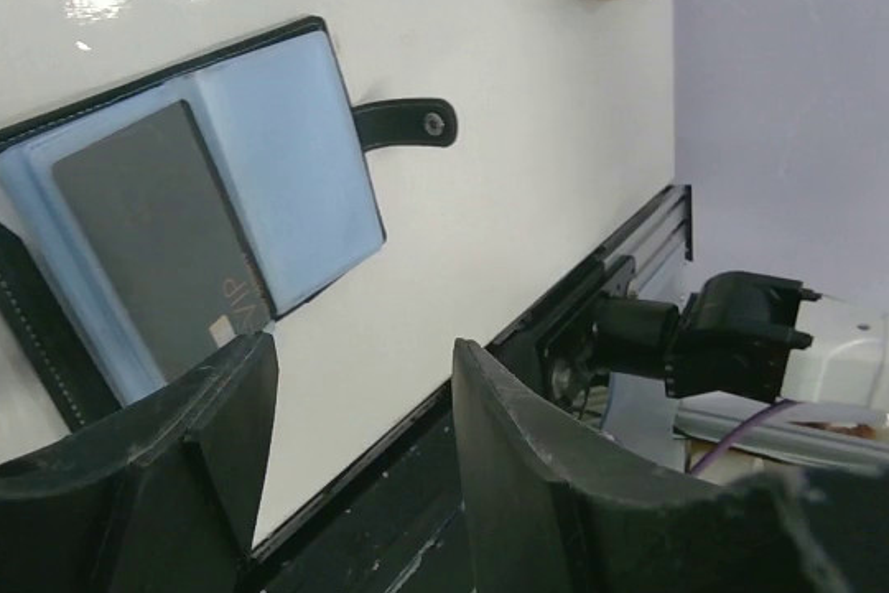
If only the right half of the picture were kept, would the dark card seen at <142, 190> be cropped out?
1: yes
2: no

1

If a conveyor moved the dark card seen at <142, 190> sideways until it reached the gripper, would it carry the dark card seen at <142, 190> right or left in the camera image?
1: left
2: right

2

